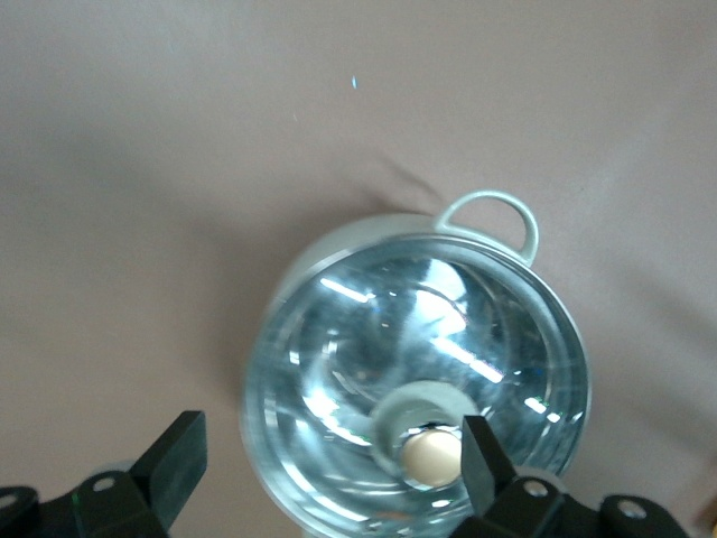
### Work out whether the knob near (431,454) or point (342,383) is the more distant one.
point (342,383)

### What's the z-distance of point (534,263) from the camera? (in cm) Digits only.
42.0

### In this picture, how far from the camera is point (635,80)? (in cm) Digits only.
39.1

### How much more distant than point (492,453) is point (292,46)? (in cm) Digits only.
25.0

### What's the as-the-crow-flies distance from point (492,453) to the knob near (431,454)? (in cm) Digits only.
12.3

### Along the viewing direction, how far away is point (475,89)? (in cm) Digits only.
38.7

